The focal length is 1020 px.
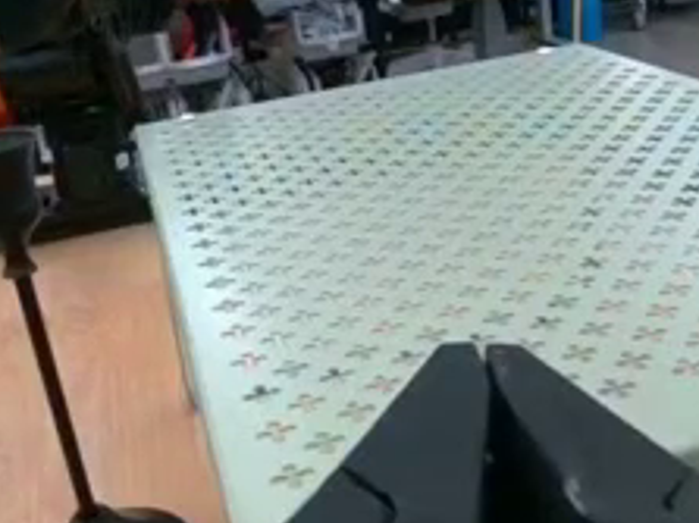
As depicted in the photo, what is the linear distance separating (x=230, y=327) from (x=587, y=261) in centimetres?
9.0

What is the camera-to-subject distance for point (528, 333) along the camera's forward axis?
8.82 inches

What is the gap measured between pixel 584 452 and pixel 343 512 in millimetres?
21

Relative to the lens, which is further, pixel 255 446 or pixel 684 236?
pixel 684 236

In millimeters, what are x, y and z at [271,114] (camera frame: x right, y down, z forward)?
(-34, -63, 436)

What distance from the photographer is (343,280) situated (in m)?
0.267

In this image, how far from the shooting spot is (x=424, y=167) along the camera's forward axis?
34.1cm

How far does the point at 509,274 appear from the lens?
0.838ft

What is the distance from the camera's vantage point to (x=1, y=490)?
0.449 meters

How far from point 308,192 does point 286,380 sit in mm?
123

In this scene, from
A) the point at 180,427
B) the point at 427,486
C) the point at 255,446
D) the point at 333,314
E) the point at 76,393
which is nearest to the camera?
the point at 427,486

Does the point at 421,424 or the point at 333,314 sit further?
the point at 333,314

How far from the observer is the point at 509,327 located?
228 mm

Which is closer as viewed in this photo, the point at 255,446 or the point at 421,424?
the point at 421,424

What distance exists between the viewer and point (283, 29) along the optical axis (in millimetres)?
2378

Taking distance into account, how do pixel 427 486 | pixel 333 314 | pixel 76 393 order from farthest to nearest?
1. pixel 76 393
2. pixel 333 314
3. pixel 427 486

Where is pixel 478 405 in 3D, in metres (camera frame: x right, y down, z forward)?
(0.011, 0.012, 0.088)

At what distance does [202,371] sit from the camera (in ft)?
0.764

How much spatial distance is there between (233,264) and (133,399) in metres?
0.244

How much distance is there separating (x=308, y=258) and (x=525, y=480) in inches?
8.01

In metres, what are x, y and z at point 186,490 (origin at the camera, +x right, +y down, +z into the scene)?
(-0.068, 0.095, 0.432)

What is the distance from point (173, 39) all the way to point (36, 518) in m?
2.081

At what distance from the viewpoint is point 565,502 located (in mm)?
72
